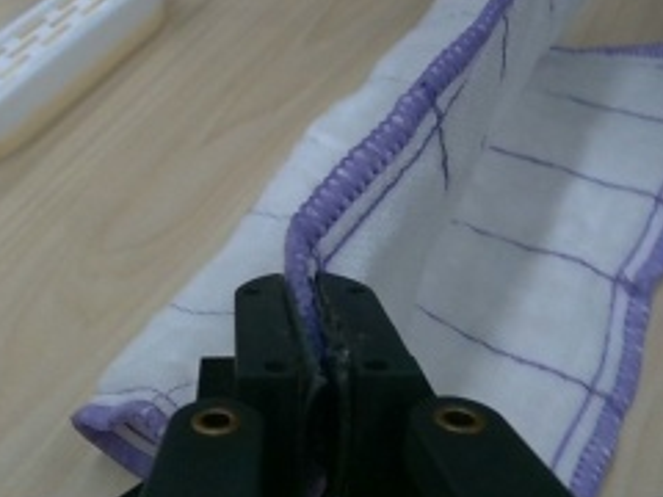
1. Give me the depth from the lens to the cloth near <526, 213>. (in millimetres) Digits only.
230
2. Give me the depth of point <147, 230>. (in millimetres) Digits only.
228
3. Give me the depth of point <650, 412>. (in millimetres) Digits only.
183
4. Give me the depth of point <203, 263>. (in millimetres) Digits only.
217
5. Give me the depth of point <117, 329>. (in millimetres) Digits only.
198
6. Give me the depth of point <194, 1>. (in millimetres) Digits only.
344
